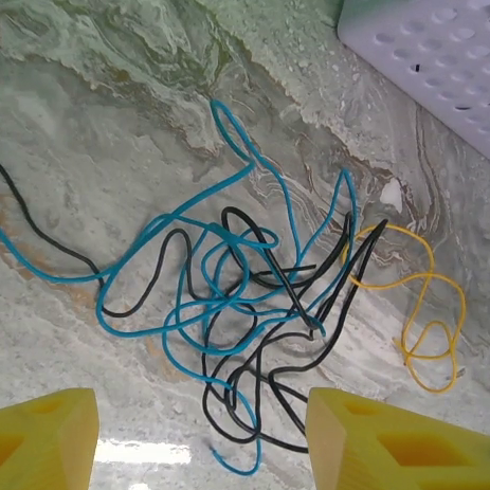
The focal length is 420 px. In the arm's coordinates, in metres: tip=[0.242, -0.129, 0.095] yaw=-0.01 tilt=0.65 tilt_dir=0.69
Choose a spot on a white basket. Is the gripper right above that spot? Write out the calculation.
White basket: at (455, 53)
Where the gripper would land: (95, 335)
Gap right in the image ≈ 0.154 m
Gap up in the image ≈ 0.123 m
Image right, in the arm's axes = (cos(yaw), sin(yaw)) = (cos(-0.01), sin(-0.01)) = (1.000, -0.010)
Image up, in the arm's axes = (-sin(yaw), cos(yaw)) = (0.010, 1.000)
Move = gap right * image right + gap up * image up = 0.154 * (1.000, -0.010) + 0.123 * (0.010, 1.000) = (0.155, 0.121) m
New position = tip + move = (0.242, -0.129) + (0.155, 0.121) = (0.397, -0.008) m
Length of the move = sqrt(0.155^2 + 0.121^2) = 0.197 m
Lined up (within 0.02 m)? 0.197 >= 0.02, so no
